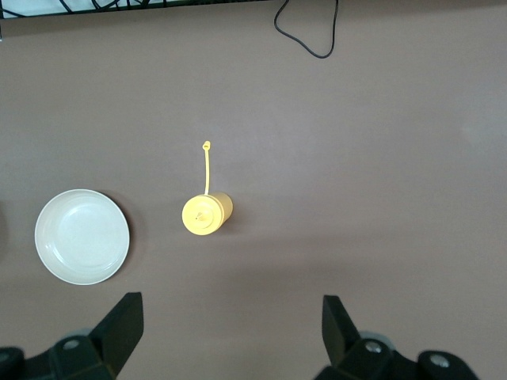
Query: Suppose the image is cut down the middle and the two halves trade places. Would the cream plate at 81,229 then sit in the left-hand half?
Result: no
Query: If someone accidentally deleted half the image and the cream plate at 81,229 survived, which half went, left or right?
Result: right
